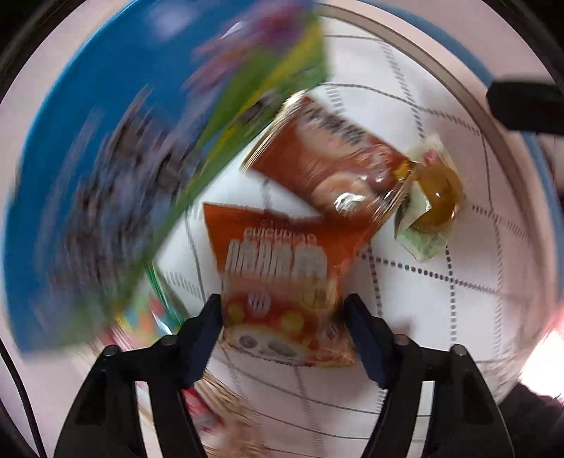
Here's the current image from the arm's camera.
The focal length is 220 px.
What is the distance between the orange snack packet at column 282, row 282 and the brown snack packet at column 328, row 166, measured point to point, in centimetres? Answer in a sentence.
The distance from the orange snack packet at column 282, row 282 to the brown snack packet at column 328, row 166 is 6.8 cm.
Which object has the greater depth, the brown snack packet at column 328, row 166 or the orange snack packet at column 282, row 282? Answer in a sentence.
Of the brown snack packet at column 328, row 166 and the orange snack packet at column 282, row 282, the one sitting further away is the brown snack packet.
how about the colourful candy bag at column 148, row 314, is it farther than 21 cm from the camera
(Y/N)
N
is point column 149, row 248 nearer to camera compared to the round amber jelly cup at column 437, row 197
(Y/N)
N
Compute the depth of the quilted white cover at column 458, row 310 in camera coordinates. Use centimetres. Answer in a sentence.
The picture puts the quilted white cover at column 458, row 310 at a depth of 10.2 cm.
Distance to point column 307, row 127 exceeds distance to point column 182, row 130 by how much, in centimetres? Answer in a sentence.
The depth gap between point column 182, row 130 and the farther point column 307, row 127 is 3.2 cm.
